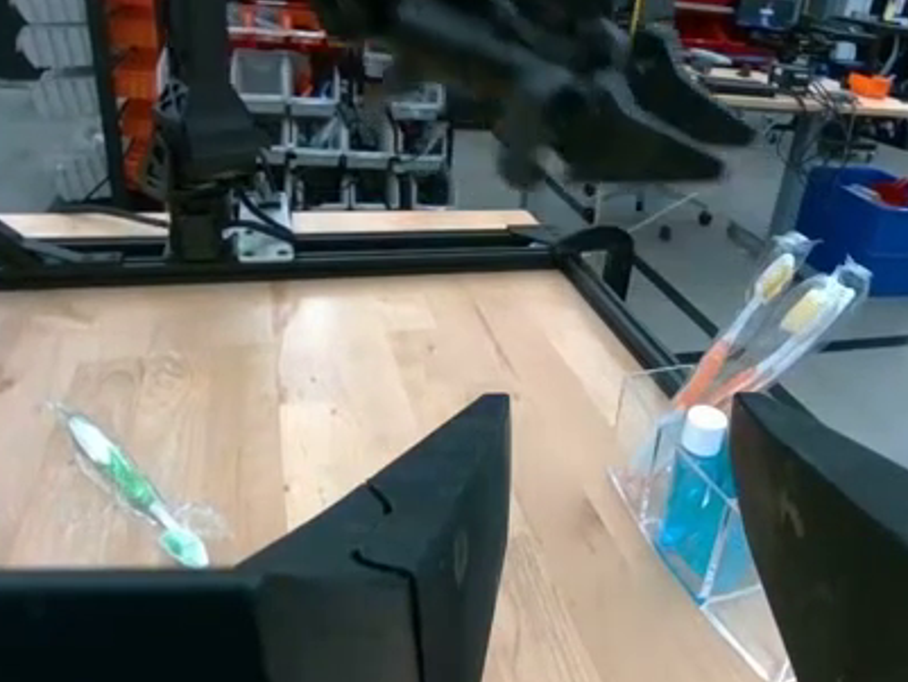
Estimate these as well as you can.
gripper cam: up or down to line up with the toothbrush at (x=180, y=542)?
down
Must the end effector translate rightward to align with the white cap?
Yes
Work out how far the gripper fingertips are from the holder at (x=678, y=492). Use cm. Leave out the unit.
33.5
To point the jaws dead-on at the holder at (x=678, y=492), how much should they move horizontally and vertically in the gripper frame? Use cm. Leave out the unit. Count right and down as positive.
6.4, 20.0
